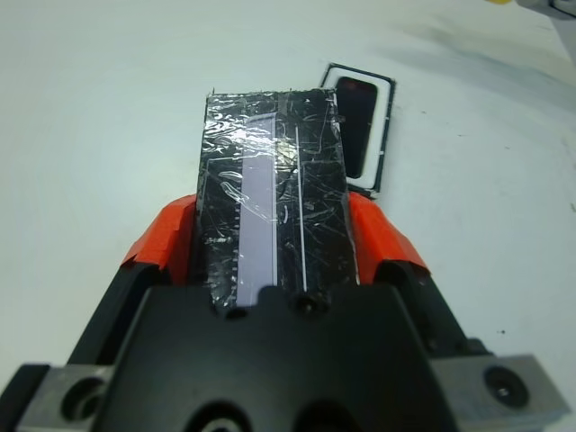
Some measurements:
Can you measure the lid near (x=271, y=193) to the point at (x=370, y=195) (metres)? 0.06 m
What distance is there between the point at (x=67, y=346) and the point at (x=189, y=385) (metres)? 0.11 m
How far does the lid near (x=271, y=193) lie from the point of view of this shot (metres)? 0.11 m
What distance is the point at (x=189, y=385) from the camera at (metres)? 0.04 m
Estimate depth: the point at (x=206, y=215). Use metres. 0.11 m
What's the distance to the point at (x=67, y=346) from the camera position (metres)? 0.12 m
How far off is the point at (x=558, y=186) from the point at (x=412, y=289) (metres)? 0.21 m
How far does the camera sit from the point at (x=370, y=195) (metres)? 0.14 m
